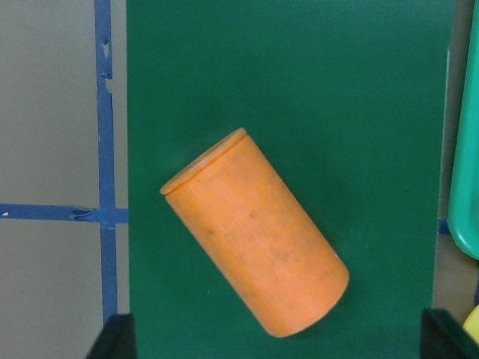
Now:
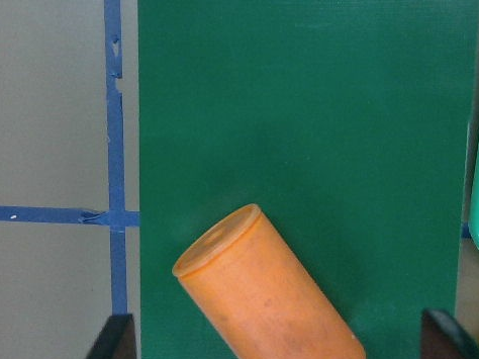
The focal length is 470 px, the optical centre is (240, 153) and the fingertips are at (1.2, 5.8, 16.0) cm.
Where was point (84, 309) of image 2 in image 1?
[75, 305]
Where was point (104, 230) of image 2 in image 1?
[95, 227]
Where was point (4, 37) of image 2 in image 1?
out of view
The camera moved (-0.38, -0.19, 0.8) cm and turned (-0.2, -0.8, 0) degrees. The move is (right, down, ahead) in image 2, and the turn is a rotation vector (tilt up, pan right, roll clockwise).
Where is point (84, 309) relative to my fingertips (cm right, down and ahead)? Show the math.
Same point in image 1: (75, 305)
Lens distortion: small
Without the rotation = (75, 305) rotated by (0.2, 0.8, 0) degrees = (83, 302)
Disparity in y = 302 - 309 = -7 px, too small to triangulate
Depth by eye: about 30.4 cm
Right of the camera = (x - centre x) * depth / focal length = (84 - 240) * 30.4 / 470 = -10.1 cm
Down from the camera = (y - centre y) * depth / focal length = (309 - 153) * 30.4 / 470 = 10.1 cm
From the fingertips = (right, down, depth) - fingertips = (-10.1, 10.1, 30.4) - (1.2, 5.8, 16.0) = (-11.3, 4.3, 14.4) cm
If I closed now, would that point be between the fingertips? no
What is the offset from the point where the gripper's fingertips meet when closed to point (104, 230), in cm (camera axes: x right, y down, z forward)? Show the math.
Same point in image 1: (95, 227)
Lens distortion: small
Without the rotation = (95, 227) rotated by (0.2, 0.8, 0) degrees = (102, 225)
Disparity in y = 225 - 230 = -5 px, too small to triangulate
Depth by eye: about 29.6 cm
Right of the camera = (x - centre x) * depth / focal length = (104 - 240) * 29.6 / 470 = -8.6 cm
Down from the camera = (y - centre y) * depth / focal length = (230 - 153) * 29.6 / 470 = 4.8 cm
From the fingertips = (right, down, depth) - fingertips = (-8.6, 4.8, 29.6) - (1.2, 5.8, 16.0) = (-9.8, -1.0, 13.6) cm
If I closed now, would that point be between the fingertips? no
